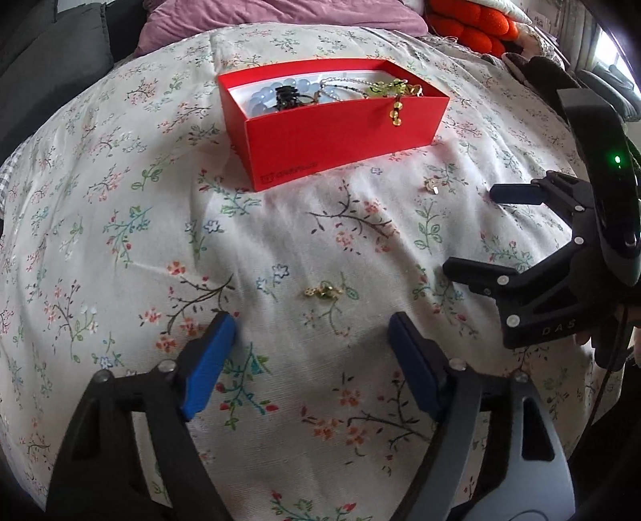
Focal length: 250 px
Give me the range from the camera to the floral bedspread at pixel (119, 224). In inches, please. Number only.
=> 5.4
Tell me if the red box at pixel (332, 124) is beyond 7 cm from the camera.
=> yes
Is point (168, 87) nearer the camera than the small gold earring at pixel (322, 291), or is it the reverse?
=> small gold earring at pixel (322, 291)
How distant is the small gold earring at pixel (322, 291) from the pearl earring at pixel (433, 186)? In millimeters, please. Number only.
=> 121
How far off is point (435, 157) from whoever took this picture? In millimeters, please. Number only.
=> 191
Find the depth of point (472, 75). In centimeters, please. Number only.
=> 32.6
